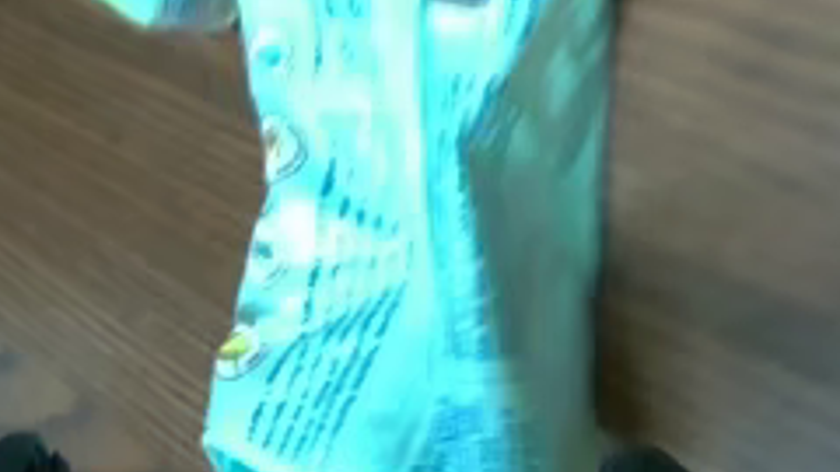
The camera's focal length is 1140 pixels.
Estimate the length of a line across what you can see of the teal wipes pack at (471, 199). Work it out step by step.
Real size ≈ 5.6 cm
Endpoints: (266, 184), (601, 210)
Size in pixels = √((601 − 266)² + (210 − 184)²) = 336 px
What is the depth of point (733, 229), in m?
0.170
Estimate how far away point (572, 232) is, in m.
0.176
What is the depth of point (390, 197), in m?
0.180
